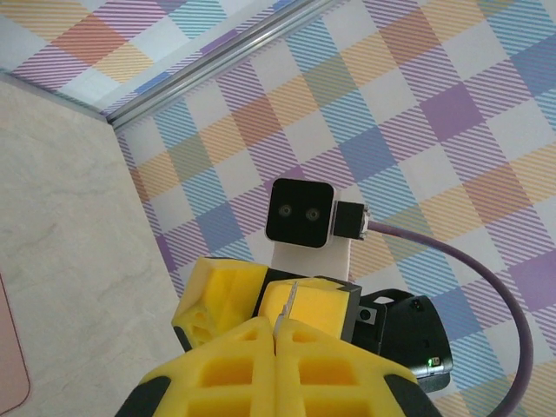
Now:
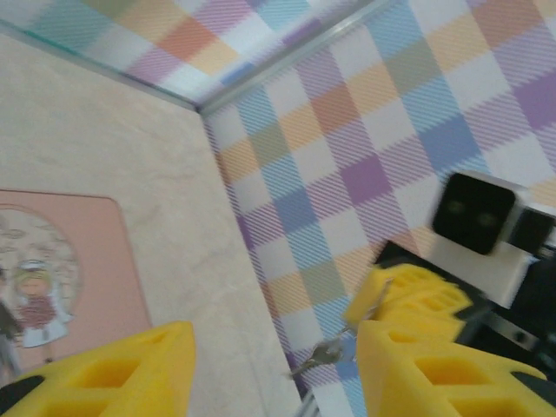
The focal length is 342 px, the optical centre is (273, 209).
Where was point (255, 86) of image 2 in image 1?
[174, 98]
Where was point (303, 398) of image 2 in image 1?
out of view
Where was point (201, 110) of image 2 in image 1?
[113, 122]
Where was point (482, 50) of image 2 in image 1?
[391, 67]
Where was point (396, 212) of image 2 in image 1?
hidden
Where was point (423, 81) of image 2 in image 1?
[340, 94]
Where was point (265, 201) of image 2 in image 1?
[187, 217]
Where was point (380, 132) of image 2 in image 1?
[303, 144]
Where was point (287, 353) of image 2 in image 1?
hidden
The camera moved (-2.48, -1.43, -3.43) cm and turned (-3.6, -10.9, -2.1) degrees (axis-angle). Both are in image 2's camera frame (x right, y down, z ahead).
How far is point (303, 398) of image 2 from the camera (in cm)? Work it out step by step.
In image 1: out of view, so can't triangulate
Depth by eye ≈ 76.1 cm
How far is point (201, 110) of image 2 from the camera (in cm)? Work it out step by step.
In image 1: (113, 122)
Lens distortion: small
Corrected for the turn = (113, 122) rotated by (3.6, 10.9, 2.1) degrees = (188, 101)
Disparity in x = 188 - 201 = -13 px
Pixels from centre = 188 - 273 = -85 px
Depth = (focal length · move right - pixels from centre · move ahead) / disparity = (342 · (-2.48) - (-85) · (-3.43)) / (-13) = (-848.16 - 291.55) / (-13) = -1139.71 / (-13) = 87.7 cm
